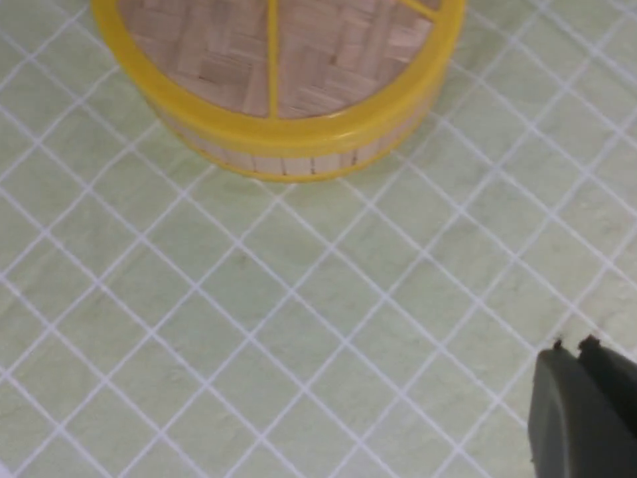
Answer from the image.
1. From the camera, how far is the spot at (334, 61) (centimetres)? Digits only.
35
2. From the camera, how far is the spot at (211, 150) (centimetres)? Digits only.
39
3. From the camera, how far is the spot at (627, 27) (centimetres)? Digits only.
44
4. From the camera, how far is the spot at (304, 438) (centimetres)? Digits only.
38
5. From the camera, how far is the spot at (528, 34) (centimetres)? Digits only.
44
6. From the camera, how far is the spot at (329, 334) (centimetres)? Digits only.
40
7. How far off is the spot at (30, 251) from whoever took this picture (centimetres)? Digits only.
41
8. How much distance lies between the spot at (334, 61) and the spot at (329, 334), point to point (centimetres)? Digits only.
17
